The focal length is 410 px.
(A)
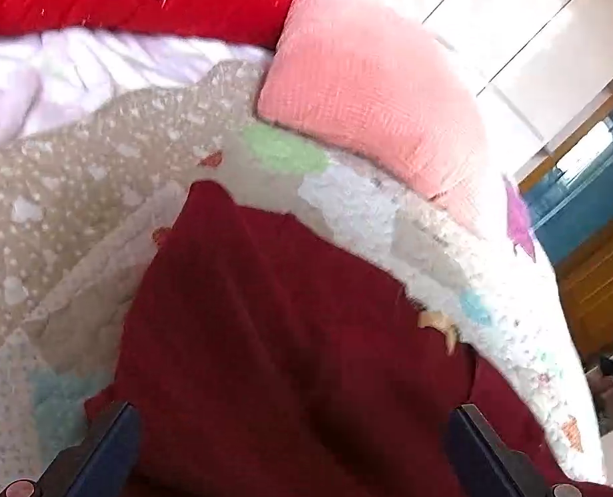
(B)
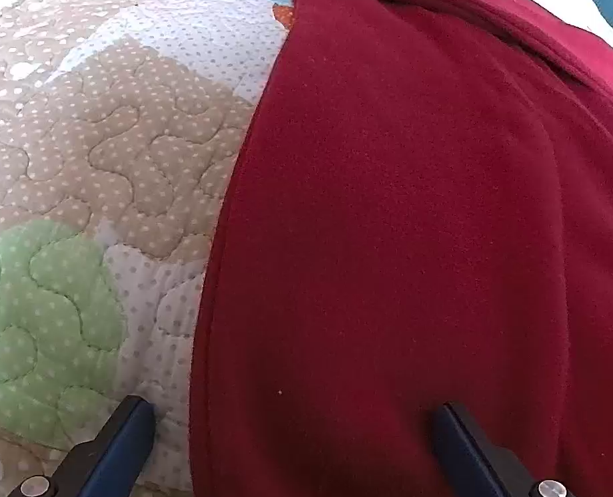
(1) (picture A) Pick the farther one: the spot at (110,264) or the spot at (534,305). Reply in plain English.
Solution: As for the spot at (110,264) and the spot at (534,305), the farther away is the spot at (534,305).
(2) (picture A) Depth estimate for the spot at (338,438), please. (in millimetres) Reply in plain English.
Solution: The spot at (338,438) appears at a camera distance of 184 millimetres.
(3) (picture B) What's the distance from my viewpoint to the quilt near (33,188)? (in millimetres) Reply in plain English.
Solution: The camera is separated from the quilt near (33,188) by 115 millimetres.
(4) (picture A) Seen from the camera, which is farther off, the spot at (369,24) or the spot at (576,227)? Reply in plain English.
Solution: Of the spot at (369,24) and the spot at (576,227), the one farther from the camera is the spot at (576,227).
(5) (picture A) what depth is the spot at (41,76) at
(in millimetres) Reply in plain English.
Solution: The camera is separated from the spot at (41,76) by 257 millimetres.
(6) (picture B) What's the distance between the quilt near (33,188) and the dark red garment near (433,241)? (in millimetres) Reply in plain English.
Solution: Between the quilt near (33,188) and the dark red garment near (433,241), the distance is 137 millimetres.
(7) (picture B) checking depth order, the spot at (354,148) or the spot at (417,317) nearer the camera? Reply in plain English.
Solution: The nearer to the camera, of the spot at (354,148) and the spot at (417,317), is the spot at (417,317).
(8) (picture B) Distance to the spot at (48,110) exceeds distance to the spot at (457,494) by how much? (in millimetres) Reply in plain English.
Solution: The depth of the spot at (48,110) minus the depth of the spot at (457,494) comes out to 50 millimetres.
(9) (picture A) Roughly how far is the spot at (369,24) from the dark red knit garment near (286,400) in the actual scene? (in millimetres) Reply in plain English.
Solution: Between the spot at (369,24) and the dark red knit garment near (286,400), the distance is 442 millimetres.
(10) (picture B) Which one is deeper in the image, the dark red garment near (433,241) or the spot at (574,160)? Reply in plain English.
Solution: In terms of distance to the camera, between the spot at (574,160) and the dark red garment near (433,241) the larger belongs to the spot at (574,160).
